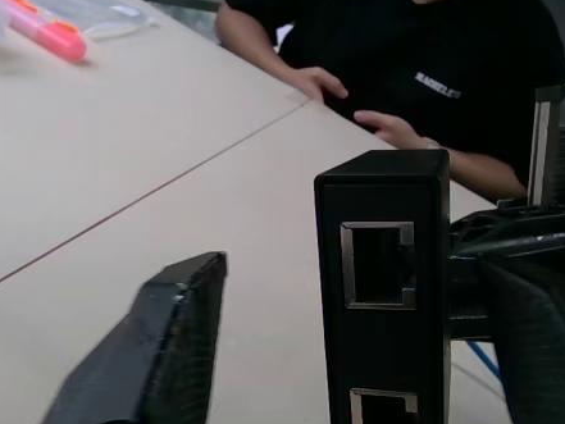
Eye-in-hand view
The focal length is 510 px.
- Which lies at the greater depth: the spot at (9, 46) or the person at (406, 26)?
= person at (406, 26)
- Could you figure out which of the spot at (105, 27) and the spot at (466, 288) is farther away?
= spot at (105, 27)
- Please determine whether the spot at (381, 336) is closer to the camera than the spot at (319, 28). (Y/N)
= Y
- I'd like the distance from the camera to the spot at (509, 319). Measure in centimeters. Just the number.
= 9
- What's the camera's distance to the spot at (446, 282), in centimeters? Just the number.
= 9
